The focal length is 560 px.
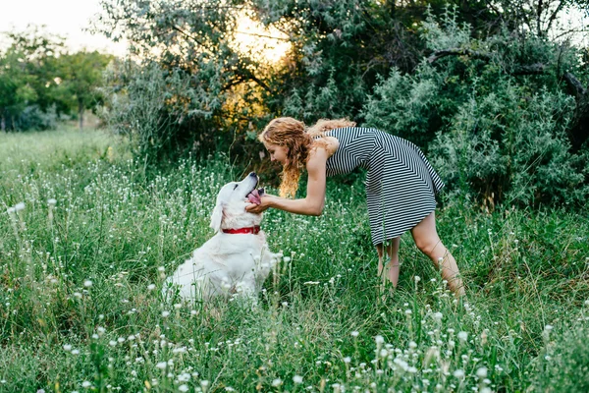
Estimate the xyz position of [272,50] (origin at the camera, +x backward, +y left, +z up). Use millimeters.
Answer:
(-8625, 343, 2263)

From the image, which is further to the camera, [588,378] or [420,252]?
[420,252]

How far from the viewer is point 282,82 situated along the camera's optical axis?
8523 millimetres

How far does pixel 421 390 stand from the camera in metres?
2.50

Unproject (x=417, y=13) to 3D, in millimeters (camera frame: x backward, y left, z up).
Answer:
(-8531, -1892, 2812)

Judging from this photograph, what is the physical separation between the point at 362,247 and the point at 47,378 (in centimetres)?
279

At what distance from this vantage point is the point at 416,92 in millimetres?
7047

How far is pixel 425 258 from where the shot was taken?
4781 millimetres

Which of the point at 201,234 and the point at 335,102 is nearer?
the point at 201,234

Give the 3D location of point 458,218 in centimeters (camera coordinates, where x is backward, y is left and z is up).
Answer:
(-550, -163, -22)

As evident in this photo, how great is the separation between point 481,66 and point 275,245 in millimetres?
4082

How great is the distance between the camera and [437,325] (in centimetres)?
296

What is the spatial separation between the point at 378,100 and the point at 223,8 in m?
2.81

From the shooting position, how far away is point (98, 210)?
5.68m

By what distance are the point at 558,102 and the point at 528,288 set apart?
11.4 feet

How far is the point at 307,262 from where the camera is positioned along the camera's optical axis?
4.60m

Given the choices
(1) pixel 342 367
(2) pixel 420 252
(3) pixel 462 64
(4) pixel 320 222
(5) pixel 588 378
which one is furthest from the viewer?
(3) pixel 462 64

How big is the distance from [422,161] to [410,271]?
980 millimetres

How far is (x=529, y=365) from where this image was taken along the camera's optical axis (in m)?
2.89

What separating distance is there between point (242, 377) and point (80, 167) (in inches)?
260

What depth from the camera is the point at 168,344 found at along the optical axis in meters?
3.13

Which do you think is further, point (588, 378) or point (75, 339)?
point (75, 339)

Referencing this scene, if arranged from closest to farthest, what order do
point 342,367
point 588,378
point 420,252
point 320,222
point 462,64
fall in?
point 588,378
point 342,367
point 420,252
point 320,222
point 462,64
